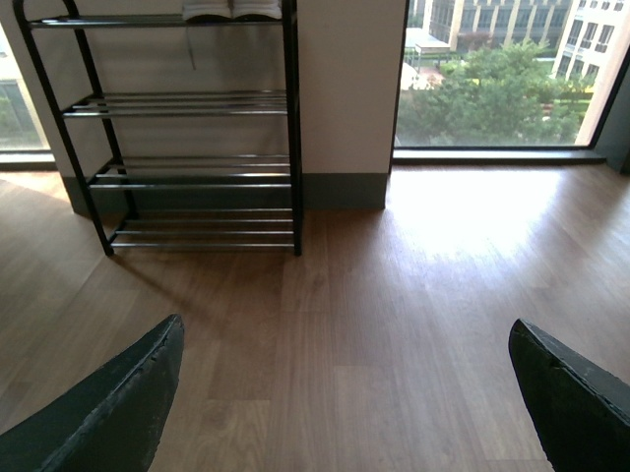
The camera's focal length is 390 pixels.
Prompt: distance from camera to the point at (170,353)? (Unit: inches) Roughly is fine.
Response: 3 in

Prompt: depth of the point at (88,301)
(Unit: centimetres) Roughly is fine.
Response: 85 cm

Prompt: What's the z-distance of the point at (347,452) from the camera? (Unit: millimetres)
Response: 574 mm

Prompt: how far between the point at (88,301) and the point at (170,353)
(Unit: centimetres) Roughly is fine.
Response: 89 cm

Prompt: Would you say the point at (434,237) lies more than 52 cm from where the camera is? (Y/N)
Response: Y

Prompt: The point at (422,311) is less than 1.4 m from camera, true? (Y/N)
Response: Y

